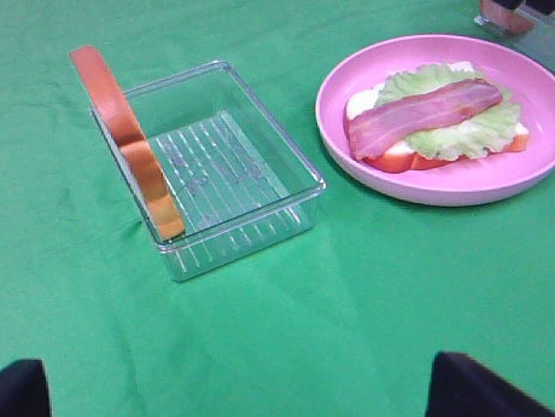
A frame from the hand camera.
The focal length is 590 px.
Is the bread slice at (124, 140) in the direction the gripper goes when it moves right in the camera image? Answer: no
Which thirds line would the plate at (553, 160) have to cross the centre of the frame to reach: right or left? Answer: left
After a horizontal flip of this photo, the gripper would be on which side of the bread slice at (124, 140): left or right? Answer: left
